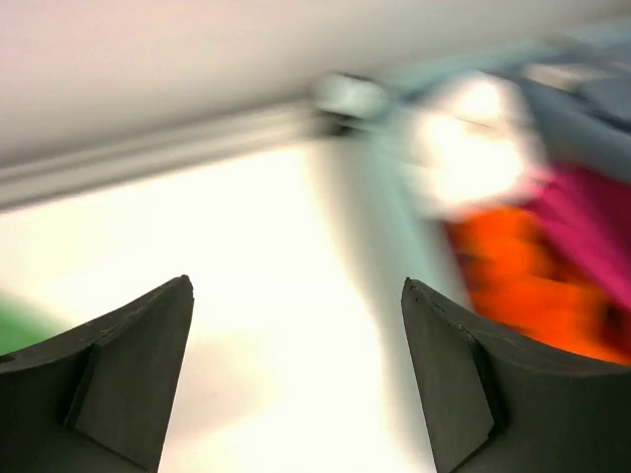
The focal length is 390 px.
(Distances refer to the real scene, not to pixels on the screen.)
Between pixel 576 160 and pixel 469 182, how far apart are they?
0.082 m

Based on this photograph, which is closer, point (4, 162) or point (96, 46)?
point (96, 46)

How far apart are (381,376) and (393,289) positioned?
0.289 ft

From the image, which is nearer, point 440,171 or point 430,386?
point 430,386

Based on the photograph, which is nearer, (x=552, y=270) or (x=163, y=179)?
(x=552, y=270)

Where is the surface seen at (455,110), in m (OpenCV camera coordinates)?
(0.113, -0.101, 0.316)

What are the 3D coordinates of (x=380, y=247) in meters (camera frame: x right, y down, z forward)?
(0.069, 0.012, 0.422)

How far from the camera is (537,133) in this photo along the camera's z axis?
327 mm

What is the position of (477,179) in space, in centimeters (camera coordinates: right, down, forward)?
(13.0, -4.6, 31.3)

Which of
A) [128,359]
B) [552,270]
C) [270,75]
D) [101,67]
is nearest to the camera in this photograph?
[128,359]

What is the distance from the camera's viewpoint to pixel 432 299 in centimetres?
11.6

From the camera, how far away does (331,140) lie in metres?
0.450

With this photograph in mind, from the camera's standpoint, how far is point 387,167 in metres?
0.324

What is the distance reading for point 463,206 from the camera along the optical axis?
0.317 meters

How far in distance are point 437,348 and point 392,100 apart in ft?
0.897

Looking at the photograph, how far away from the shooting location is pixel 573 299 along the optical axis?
11.22 inches

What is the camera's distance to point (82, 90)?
0.375 m

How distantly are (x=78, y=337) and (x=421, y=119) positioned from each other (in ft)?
0.973

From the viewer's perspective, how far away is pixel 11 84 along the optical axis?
0.343 metres

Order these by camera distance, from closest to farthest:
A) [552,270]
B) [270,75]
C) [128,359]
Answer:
[128,359] < [552,270] < [270,75]

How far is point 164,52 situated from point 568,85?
1.186 feet

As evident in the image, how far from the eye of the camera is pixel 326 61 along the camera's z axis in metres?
0.454

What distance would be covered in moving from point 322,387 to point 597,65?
1.285ft
